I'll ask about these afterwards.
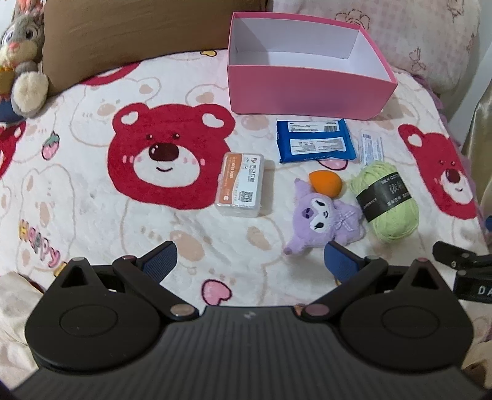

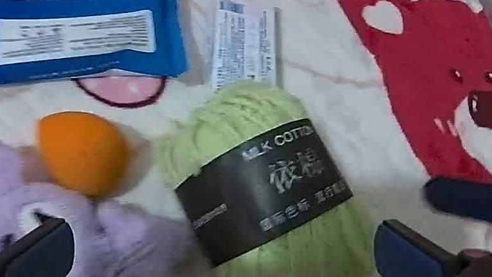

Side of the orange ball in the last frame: left.
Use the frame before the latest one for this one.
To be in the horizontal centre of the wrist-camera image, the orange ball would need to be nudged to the left.
